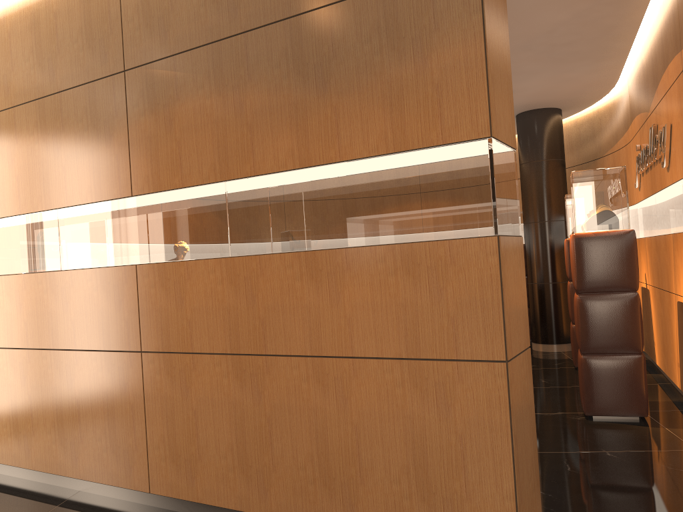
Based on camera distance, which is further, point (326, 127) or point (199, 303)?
point (199, 303)

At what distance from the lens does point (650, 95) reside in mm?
5526

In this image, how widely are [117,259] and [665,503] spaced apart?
336 cm

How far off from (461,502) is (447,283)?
934 millimetres

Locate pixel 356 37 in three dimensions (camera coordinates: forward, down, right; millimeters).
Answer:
(2720, -1004, 69)

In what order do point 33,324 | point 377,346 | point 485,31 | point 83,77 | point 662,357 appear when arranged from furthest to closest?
1. point 662,357
2. point 33,324
3. point 83,77
4. point 377,346
5. point 485,31

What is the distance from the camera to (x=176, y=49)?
3.29 metres

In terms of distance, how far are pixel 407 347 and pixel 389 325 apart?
5.0 inches

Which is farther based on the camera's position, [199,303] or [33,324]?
[33,324]

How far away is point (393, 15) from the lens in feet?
8.62

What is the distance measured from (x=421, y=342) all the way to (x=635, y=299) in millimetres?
2791

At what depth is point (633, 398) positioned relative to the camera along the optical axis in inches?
181

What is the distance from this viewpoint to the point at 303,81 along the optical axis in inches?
113

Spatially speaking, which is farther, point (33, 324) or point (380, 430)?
point (33, 324)

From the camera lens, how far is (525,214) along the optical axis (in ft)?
27.0

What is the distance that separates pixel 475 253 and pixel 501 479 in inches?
36.6

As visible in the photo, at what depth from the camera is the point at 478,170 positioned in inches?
96.5

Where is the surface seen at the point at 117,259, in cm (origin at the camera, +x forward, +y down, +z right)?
(357, 2, -135)

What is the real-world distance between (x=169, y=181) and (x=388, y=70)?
1.43 meters

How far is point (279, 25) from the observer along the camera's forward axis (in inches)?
116

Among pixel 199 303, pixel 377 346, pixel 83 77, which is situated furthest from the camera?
pixel 83 77

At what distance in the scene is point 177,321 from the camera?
333cm

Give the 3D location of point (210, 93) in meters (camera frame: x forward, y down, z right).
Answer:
(3.17, -0.87, -0.70)
